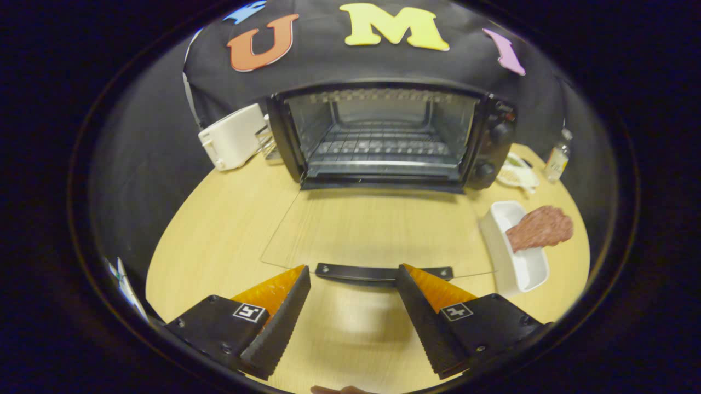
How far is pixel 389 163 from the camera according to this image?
0.275m

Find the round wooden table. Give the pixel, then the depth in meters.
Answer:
(219, 230), 0.263 meters

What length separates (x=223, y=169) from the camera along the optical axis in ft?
1.380

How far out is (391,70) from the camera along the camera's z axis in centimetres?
40.2

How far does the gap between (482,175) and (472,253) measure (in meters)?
0.136

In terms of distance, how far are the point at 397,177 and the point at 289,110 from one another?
201mm

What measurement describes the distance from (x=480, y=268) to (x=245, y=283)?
1.080 ft

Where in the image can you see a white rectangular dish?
(521, 262)

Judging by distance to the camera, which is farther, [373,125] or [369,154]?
[373,125]

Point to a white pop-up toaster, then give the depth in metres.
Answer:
(233, 136), 0.363 metres

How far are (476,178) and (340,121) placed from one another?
0.356m

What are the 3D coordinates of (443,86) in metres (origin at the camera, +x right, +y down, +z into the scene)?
(0.104, -0.154, 0.146)

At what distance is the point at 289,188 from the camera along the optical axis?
336 mm

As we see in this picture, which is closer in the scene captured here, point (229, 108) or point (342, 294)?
point (342, 294)

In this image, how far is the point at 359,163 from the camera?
0.934 ft

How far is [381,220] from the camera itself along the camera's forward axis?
25.7cm

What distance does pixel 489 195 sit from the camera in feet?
0.907

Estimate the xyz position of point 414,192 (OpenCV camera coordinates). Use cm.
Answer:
(10.2, -1.3, 29.6)

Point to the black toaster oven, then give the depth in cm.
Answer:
(495,145), 17.9 cm

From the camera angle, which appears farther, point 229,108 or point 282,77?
point 229,108

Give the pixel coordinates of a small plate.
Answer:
(514, 174)

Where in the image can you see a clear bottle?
(557, 158)

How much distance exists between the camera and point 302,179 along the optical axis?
289 millimetres
